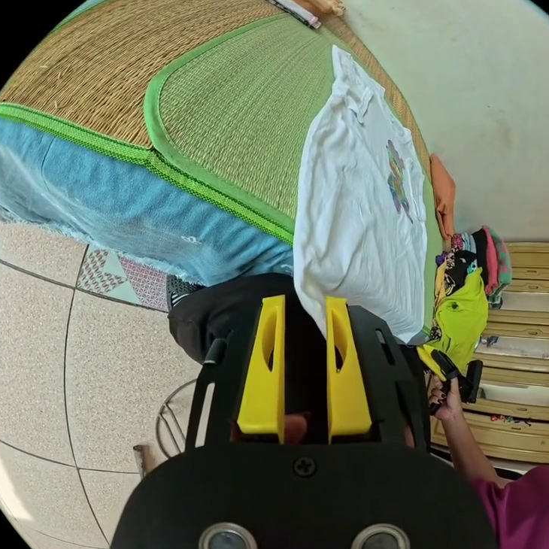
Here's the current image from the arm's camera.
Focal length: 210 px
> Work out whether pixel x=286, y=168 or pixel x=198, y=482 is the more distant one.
pixel x=286, y=168
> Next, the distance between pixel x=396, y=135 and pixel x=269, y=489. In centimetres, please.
81.3 centimetres
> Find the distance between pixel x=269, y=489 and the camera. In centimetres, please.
3.5 centimetres
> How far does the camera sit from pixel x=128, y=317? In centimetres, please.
60.2 centimetres
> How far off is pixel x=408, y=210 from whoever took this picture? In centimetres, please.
51.5 centimetres
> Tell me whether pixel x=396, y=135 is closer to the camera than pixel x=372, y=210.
no
